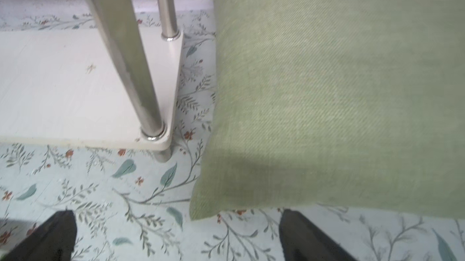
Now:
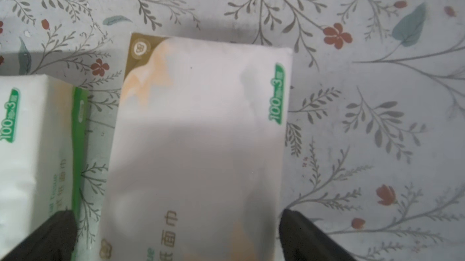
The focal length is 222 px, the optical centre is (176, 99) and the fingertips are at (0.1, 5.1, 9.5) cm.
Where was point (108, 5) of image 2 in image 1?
[119, 227]
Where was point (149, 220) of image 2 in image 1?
out of view
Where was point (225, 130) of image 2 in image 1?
out of view
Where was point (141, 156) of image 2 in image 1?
out of view
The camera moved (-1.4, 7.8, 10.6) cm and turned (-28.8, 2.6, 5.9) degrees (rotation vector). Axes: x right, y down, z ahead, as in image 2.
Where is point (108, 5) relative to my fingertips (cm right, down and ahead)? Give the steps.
Same point in image 1: (119, 227)
Lens distortion: small, but non-square pixels can throw off triangulation
Depth ≈ 18.7 cm
Right of the camera ≈ -5.8 cm
Down from the camera ≈ -7.4 cm
From the fingertips = (right, down, depth) - fingertips = (-5.8, -7.4, 18.7) - (0.1, 5.1, 9.5) = (-5.9, -12.5, 9.2) cm
Would the fingertips close on that exact spot? no
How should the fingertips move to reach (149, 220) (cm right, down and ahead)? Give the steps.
Same point in image 1: out of view, so can't triangulate
Depth ≈ 9.9 cm
Right of the camera ≈ -1.2 cm
Down from the camera ≈ 5.0 cm
From the fingertips = (right, down, depth) - fingertips = (-1.2, 5.0, 9.9) - (0.1, 5.1, 9.5) = (-1.3, -0.1, 0.4) cm
Would the fingertips close on that exact spot? yes
